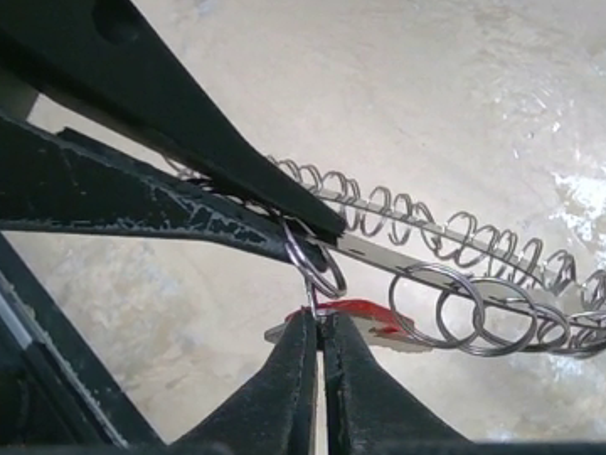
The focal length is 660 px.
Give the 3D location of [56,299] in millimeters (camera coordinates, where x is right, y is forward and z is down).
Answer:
(-190, 516, 56)

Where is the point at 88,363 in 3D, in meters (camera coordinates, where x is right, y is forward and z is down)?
(-0.154, 0.477, 0.098)

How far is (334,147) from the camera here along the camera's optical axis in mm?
434

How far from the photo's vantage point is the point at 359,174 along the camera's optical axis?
0.42 meters

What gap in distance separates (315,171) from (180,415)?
0.584 ft

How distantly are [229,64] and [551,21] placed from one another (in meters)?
0.23

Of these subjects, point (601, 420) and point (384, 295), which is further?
point (384, 295)

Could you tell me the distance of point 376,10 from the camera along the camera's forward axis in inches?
17.97

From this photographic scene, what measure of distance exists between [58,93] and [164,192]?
0.03 metres

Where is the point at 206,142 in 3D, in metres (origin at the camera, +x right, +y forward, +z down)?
(-0.018, 0.125, -0.016)

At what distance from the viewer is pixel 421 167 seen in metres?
0.40

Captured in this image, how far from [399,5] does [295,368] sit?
15.29 inches

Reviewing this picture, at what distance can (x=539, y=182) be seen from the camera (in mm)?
356

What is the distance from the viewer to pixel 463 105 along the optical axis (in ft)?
1.30

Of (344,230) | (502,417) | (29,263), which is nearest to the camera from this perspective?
(344,230)

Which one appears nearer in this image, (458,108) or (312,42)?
(458,108)

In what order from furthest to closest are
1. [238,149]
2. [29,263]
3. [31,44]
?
[29,263] → [238,149] → [31,44]

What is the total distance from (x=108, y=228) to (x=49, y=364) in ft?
1.36

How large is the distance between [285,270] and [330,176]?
0.216ft

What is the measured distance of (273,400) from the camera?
3.65 inches

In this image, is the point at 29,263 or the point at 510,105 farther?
the point at 29,263

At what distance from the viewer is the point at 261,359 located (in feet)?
1.33

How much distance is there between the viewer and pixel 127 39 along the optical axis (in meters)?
0.11
